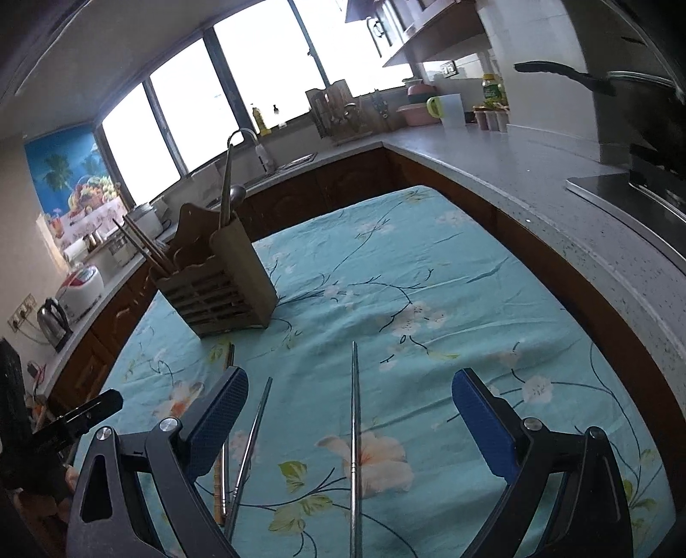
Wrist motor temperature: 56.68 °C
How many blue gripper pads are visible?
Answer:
Two pads
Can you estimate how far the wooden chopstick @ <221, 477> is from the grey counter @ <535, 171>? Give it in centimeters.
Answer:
58.6
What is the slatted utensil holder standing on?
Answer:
It is standing on the floral cloth.
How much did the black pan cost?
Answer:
I can't tell the pan's price from a photo.
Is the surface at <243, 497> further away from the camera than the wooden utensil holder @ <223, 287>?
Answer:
No.
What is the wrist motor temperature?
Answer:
56.68 °C
